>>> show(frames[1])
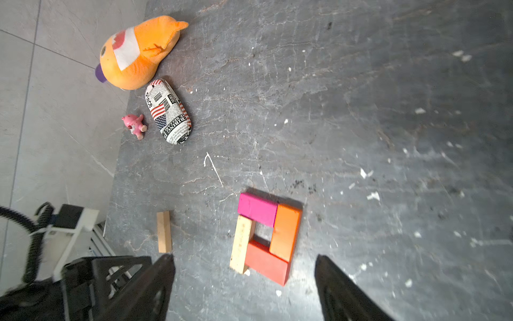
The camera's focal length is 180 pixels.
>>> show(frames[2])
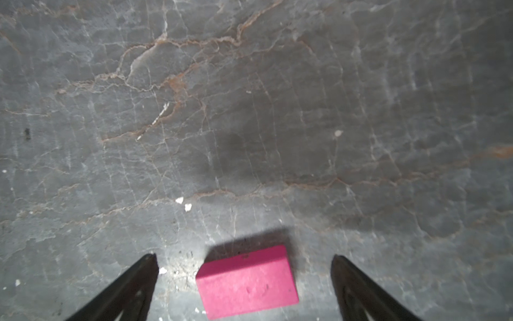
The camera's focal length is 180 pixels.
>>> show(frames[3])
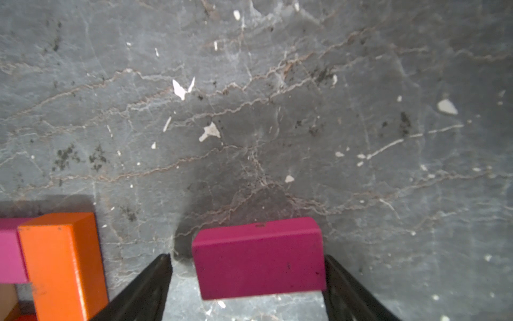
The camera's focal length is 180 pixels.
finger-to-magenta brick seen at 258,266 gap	0.017 m
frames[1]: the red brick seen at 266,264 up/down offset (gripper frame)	0.134 m down
